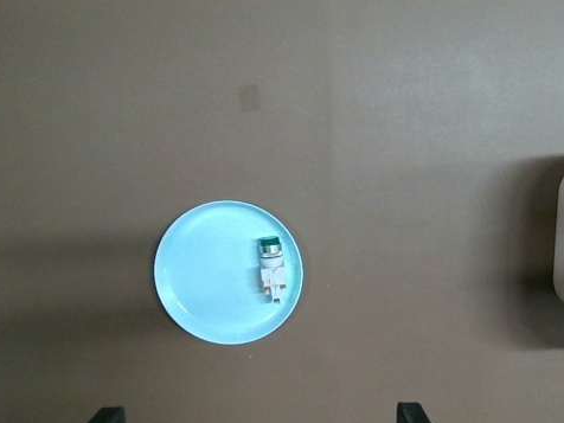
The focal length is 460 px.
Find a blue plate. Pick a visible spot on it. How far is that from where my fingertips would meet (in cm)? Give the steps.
Where the fingertips would meet: pixel (263, 415), depth ≈ 16.4 cm
Blue plate: pixel (209, 287), depth ≈ 58.4 cm
Forward = object depth − fingertip depth = 58.4 − 16.4 = 42.0 cm
Right of the fingertips ≈ -9.6 cm
Down from the fingertips ≈ -0.5 cm
Distance = √(forward² + right² + down²) = √(42.0² + (-9.6)² + (-0.5)²) = 43.1 cm
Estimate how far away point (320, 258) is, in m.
0.585
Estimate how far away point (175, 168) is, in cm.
55.9
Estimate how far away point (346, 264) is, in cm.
58.7
